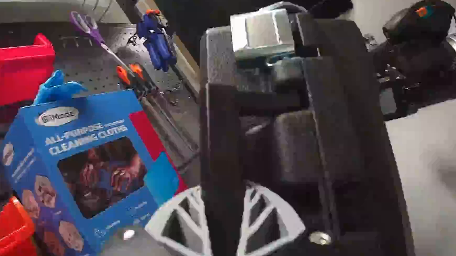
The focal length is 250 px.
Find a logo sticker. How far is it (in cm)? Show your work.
Pixel: (55, 117)
Edge pixels: (36, 120), (78, 113)
Apparent size = sqrt((78 - 36)**2 + (120 - 113)**2) = 43 px
Actual size ~ 5.1 cm
Distance = focal length * actual size / apparent size = 250 * 5.1 / 43 = 29.7 cm
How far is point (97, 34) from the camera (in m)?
0.579
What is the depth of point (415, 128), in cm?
51.8
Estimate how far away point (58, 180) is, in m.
0.259
